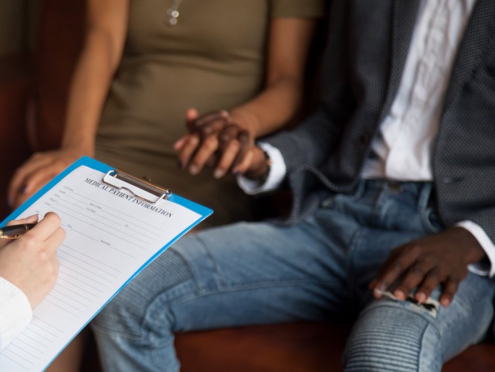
Report the longest visible dimension of the clipboard metal clip.
About 0.09 m

From this vantage point, how far off is the clipboard metal clip?
About 1.56 m

Need depth of the black pen at 14,230 from the camera.
About 1.47 m

how far away is the clipboard metal clip at 136,186 from the black pen at 14,230
About 0.19 m

